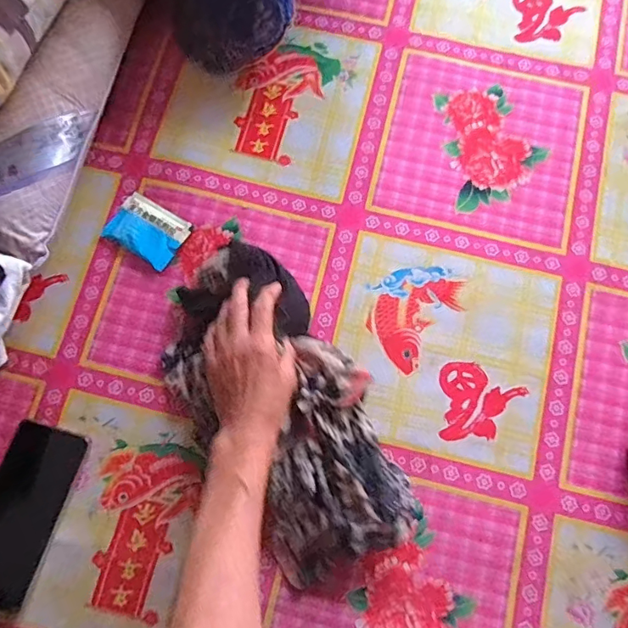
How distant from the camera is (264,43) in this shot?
1.794 feet

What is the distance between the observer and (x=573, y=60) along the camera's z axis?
59.6 cm

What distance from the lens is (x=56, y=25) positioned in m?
0.500

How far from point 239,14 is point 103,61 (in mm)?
159

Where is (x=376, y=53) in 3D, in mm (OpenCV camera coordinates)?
(77, -323, 600)

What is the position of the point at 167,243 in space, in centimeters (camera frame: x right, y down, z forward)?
(-16.3, -7.9, 54.0)

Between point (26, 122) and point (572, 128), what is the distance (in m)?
0.605

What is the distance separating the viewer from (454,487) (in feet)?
1.623

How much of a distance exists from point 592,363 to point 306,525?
34.4 cm

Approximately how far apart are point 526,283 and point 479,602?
1.081 ft

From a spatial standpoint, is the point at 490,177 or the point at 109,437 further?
the point at 490,177

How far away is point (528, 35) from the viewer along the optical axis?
609mm

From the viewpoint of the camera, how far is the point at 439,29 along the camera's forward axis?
0.609 m

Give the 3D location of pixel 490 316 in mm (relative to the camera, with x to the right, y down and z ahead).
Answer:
(194, 3, 533)

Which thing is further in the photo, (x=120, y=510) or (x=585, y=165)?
(x=585, y=165)

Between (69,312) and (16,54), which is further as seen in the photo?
(69,312)

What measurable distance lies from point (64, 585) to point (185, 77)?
1.862 ft

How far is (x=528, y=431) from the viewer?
0.505 m

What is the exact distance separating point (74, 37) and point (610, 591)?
0.780 m

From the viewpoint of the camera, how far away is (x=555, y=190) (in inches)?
22.23

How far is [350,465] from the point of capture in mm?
454
